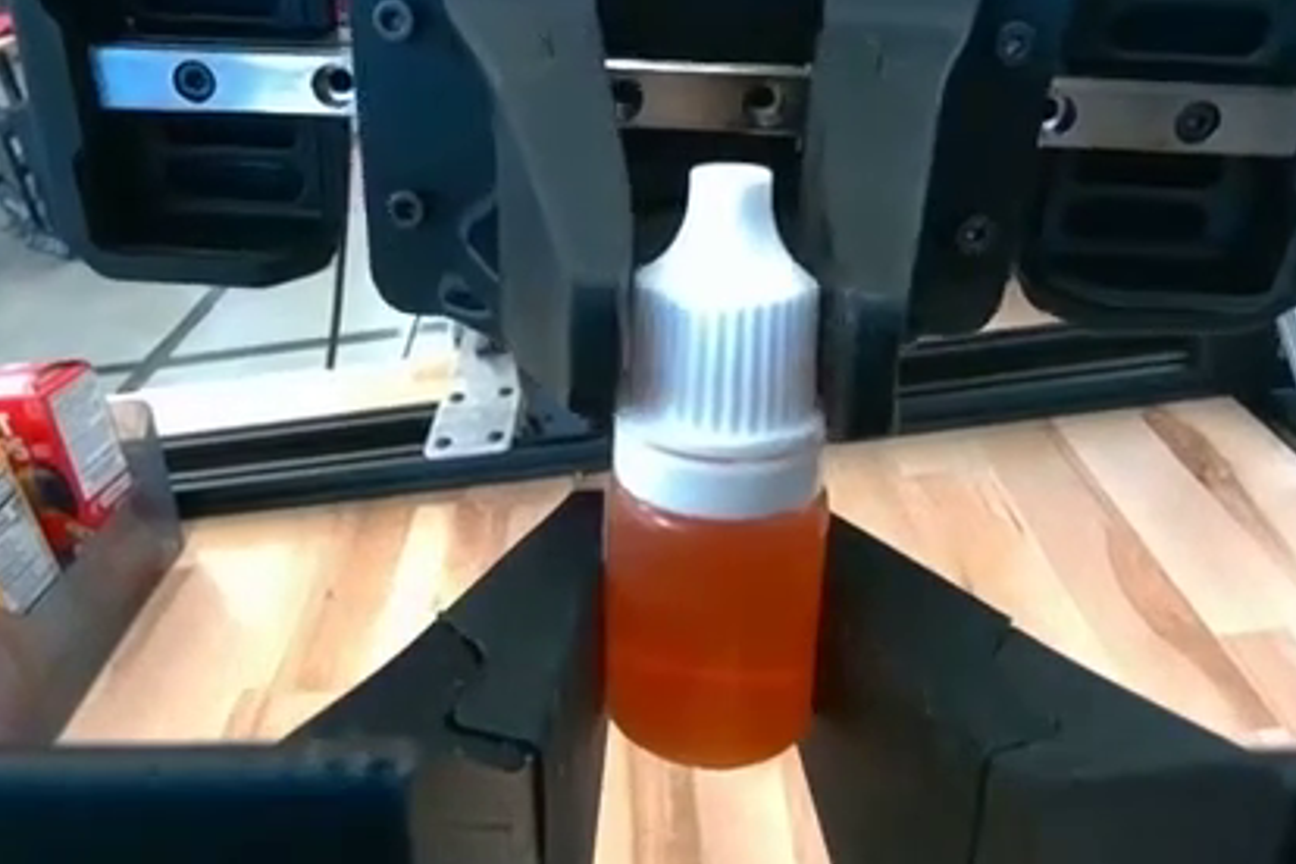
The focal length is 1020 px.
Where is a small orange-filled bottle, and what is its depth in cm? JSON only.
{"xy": [712, 505], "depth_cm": 7.5}
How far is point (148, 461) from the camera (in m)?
0.54
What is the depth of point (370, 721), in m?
0.06
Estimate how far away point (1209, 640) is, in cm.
39.7
